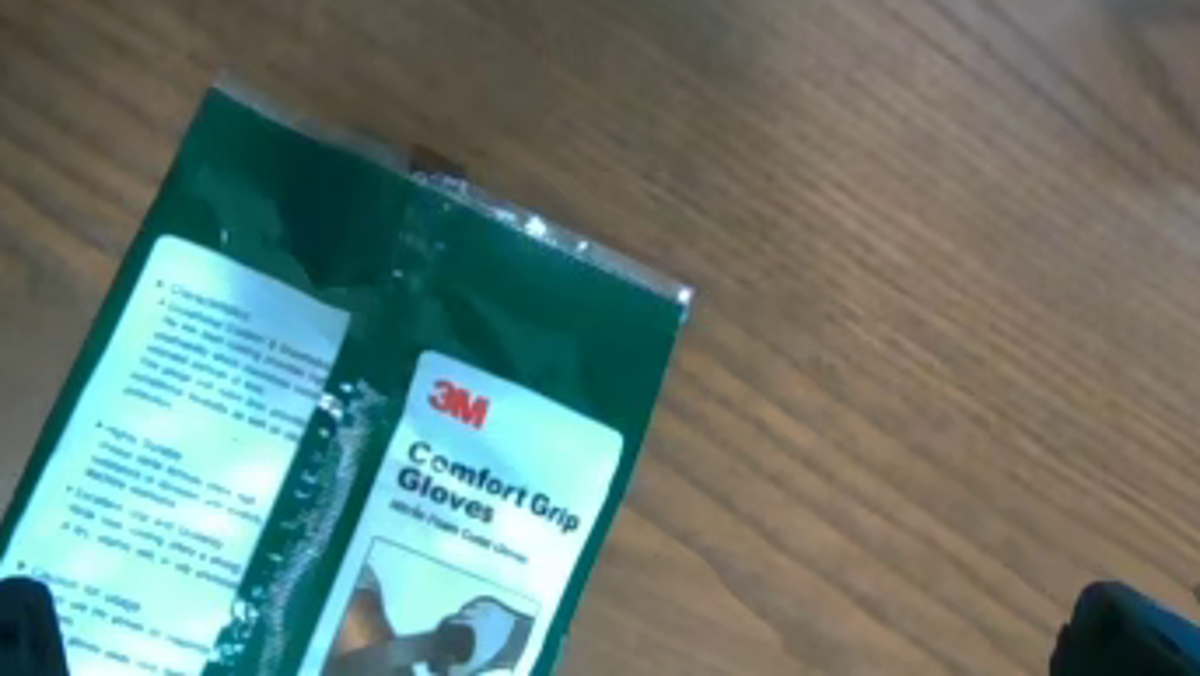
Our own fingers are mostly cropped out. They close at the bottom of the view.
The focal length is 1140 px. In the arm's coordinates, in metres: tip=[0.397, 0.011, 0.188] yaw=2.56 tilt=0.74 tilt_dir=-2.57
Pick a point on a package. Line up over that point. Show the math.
Package: at (320, 492)
Going straight down, the gripper lands at: (276, 539)
Error right in the image ≈ 0.009 m
Error up in the image ≈ 0.010 m
Image right, in the arm's axes = (cos(yaw), sin(yaw)) = (cos(2.56), sin(2.56)) = (-0.836, 0.549)
Image up, in the arm's axes = (-sin(yaw), cos(yaw)) = (-0.549, -0.836)
Move = error right · image right + error up · image up = 0.009 · (-0.836, 0.549) + 0.010 · (-0.549, -0.836) = (-0.013, -0.003) m
New position = tip + move = (0.397, 0.011) + (-0.013, -0.003) = (0.384, 0.008) m
Distance to move = √((-0.013)² + (-0.003)²) = 0.013 m
Already lined up (within 0.02 m)? 0.013 < 0.02, so yes
